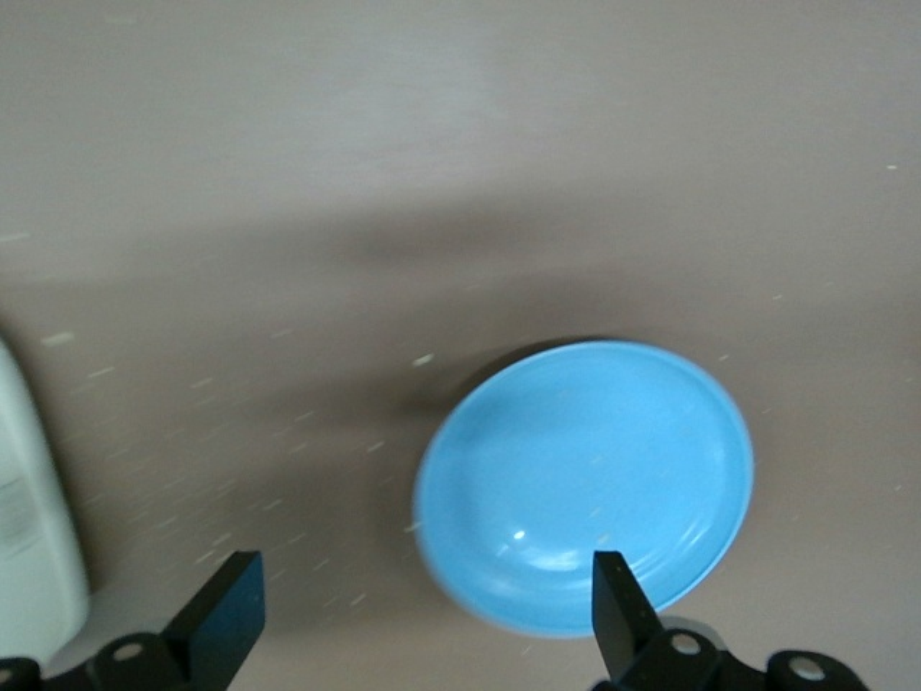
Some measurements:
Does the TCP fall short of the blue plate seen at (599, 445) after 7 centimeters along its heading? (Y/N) Y.
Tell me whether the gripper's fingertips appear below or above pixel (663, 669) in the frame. Above.
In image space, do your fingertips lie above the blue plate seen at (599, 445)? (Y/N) N.
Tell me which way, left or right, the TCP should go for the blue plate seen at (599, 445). Right.
